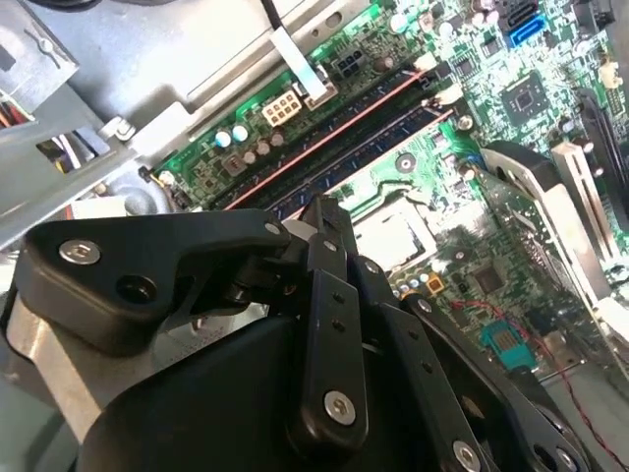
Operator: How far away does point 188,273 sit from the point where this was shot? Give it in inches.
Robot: About 3.6 in.
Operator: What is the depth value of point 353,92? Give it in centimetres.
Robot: That's 20.6 cm.
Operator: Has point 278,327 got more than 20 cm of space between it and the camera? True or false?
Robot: False.
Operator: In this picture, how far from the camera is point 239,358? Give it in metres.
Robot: Estimated at 0.072 m.
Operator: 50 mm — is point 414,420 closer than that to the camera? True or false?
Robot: False.
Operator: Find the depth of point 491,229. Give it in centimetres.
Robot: That's 24.8 cm.
